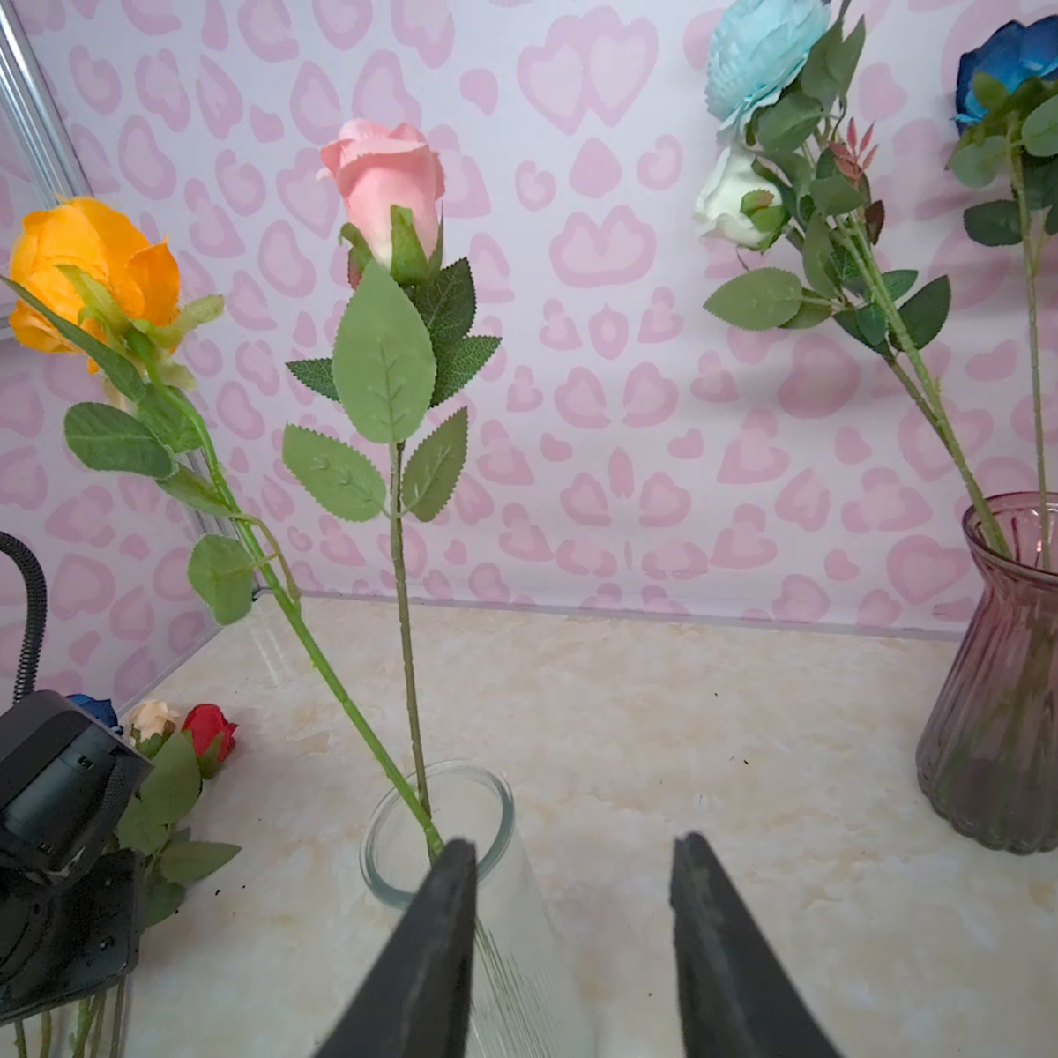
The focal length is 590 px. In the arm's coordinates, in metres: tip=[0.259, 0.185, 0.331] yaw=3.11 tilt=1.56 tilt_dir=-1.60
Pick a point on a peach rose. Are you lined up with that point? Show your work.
Peach rose: pixel (383, 163)
Going straight down, the gripper lands: below the picture
Error right in the picture ~ -0.054 m
Error up in the picture ~ 0.212 m
Picture right, in the arm's axes = (cos(yaw), sin(yaw)) = (cos(3.11), sin(3.11)) = (-1.000, 0.032)
Picture up, in the arm's axes = (-sin(yaw), cos(yaw)) = (-0.032, -1.000)
Move = error right * picture right + error up * picture up = -0.054 * (-1.000, 0.032) + 0.212 * (-0.032, -1.000) = (0.047, -0.214) m
Target = tip + move = (0.259, 0.185) + (0.047, -0.214) = (0.306, -0.029) m
Length of the move = sqrt(0.047**2 + (-0.214)**2) = 0.219 m
Lined up (within 0.02 m)? 0.219 >= 0.02, so no
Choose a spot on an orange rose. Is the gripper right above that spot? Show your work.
Orange rose: pixel (84, 236)
Going straight down, the gripper lands: below the picture
Error right in the picture ~ -0.187 m
Error up in the picture ~ 0.216 m
Picture right, in the arm's axes = (cos(yaw), sin(yaw)) = (cos(3.11), sin(3.11)) = (-1.000, 0.032)
Picture up, in the arm's axes = (-sin(yaw), cos(yaw)) = (-0.032, -1.000)
Move = error right * picture right + error up * picture up = -0.187 * (-1.000, 0.032) + 0.216 * (-0.032, -1.000) = (0.180, -0.222) m
Target = tip + move = (0.259, 0.185) + (0.180, -0.222) = (0.439, -0.037) m
Length of the move = sqrt(0.180**2 + (-0.222)**2) = 0.286 m
Lined up (within 0.02 m)? 0.286 >= 0.02, so no
